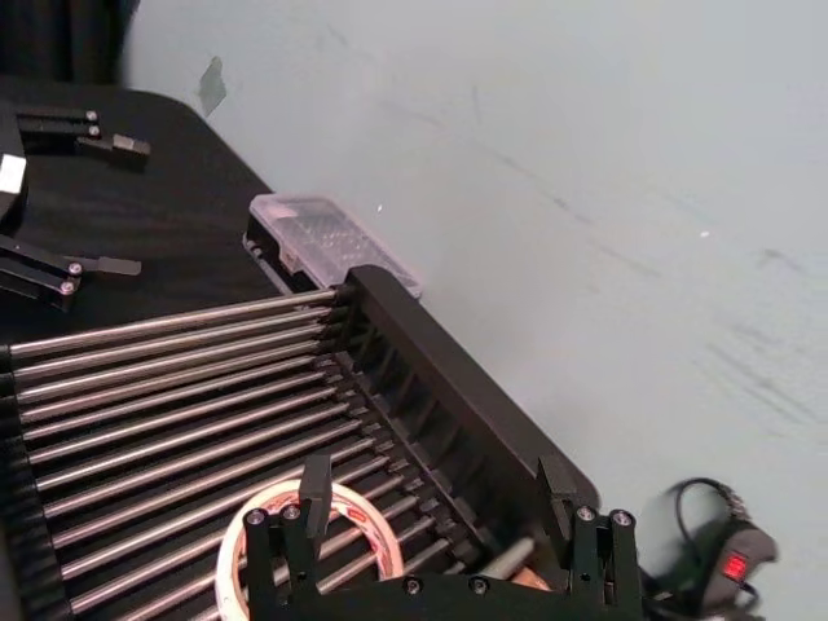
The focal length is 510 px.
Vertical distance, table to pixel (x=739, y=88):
272 millimeters
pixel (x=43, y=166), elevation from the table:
0 millimeters
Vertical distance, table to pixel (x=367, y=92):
156 millimeters
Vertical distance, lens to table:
270 millimeters
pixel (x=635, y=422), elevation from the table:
81 millimeters
